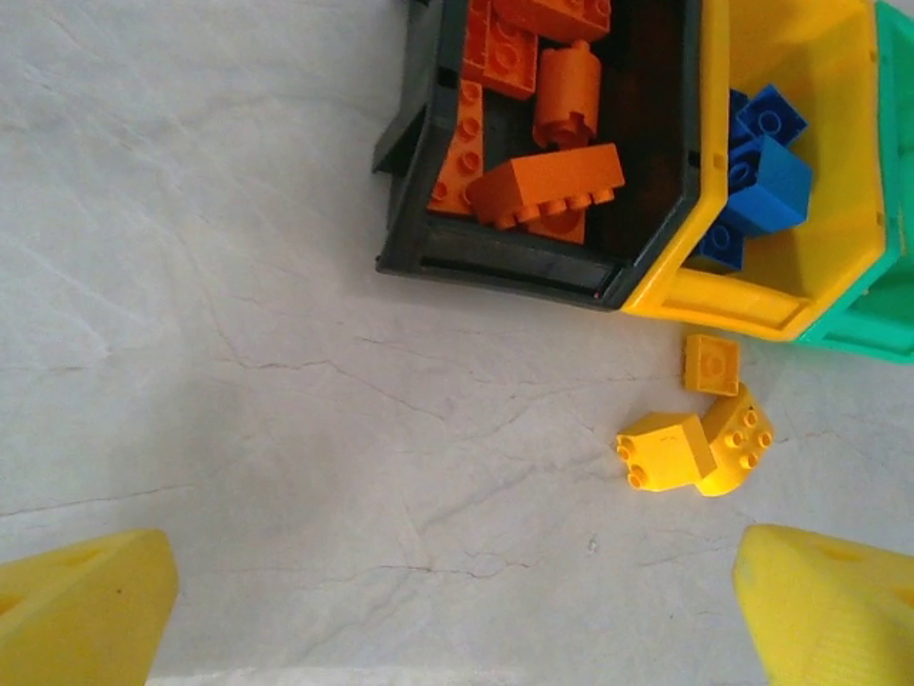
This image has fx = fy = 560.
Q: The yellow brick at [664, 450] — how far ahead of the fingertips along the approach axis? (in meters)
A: 0.16m
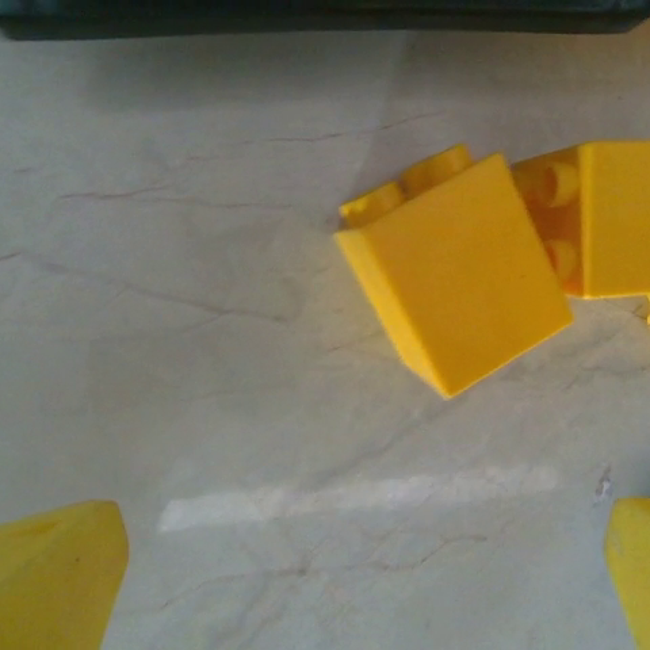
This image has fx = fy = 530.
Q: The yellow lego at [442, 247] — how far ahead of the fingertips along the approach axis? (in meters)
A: 0.03m
